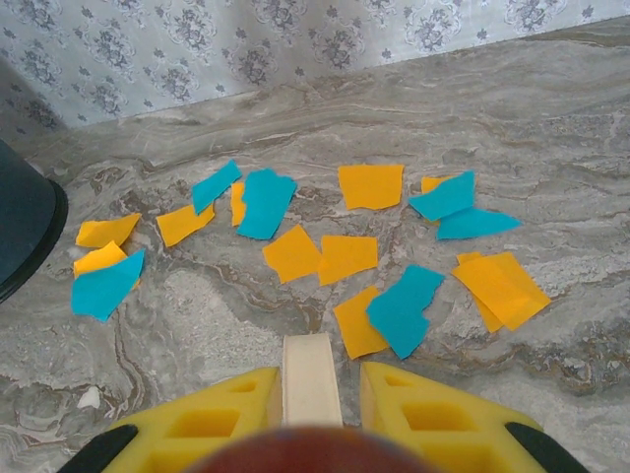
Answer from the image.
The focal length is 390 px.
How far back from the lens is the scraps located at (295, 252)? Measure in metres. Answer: 0.358
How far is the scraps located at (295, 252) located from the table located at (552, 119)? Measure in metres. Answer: 0.286
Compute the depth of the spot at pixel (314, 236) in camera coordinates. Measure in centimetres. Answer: 36.4
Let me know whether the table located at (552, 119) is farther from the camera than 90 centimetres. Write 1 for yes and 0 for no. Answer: 0
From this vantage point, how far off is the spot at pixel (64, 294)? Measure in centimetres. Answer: 39.7
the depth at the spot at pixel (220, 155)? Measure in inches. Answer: 18.6
